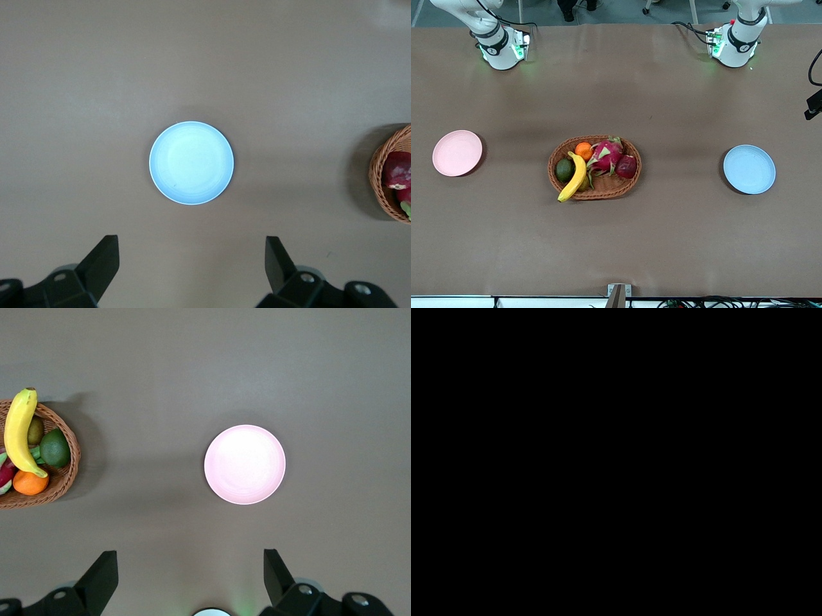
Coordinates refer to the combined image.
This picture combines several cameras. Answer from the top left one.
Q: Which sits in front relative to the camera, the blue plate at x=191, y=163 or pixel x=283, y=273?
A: pixel x=283, y=273
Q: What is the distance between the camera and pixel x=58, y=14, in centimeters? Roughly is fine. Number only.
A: 57
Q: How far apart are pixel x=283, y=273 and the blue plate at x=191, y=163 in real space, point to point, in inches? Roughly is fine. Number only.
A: 20
